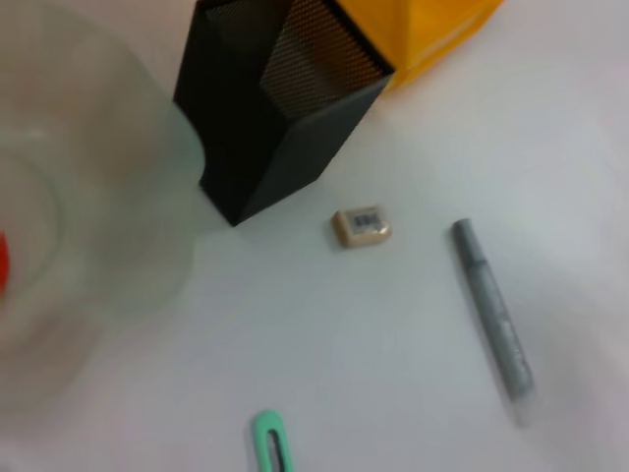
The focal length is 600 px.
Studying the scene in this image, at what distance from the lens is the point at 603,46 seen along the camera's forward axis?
55.2 centimetres

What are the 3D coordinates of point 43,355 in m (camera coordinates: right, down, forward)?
(-0.125, 0.055, 0.286)

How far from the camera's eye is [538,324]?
0.391 meters

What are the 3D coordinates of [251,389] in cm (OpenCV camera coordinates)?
(-2.9, 7.9, 31.1)

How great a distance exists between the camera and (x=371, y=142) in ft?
1.351

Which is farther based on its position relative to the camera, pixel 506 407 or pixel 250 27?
pixel 506 407

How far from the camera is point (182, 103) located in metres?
0.317

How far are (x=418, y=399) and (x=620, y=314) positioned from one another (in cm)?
17.8

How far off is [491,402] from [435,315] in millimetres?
59

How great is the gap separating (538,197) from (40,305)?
339 millimetres

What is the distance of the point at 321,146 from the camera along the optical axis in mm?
315

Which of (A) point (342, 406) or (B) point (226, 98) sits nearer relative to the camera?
(B) point (226, 98)

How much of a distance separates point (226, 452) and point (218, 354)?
0.048 m

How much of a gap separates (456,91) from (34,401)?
355mm

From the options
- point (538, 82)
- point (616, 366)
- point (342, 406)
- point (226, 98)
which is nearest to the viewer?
point (226, 98)

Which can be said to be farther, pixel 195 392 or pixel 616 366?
pixel 616 366

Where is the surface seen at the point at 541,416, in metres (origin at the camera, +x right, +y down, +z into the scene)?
(0.140, 0.107, 0.363)

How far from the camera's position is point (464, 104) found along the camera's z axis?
45.8cm

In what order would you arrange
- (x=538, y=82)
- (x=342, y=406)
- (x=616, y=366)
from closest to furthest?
(x=342, y=406), (x=616, y=366), (x=538, y=82)

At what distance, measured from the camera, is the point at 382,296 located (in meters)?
0.362

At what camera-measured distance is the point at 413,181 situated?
16.09 inches

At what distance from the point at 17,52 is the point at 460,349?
0.296m

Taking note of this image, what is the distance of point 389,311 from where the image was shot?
1.177 ft
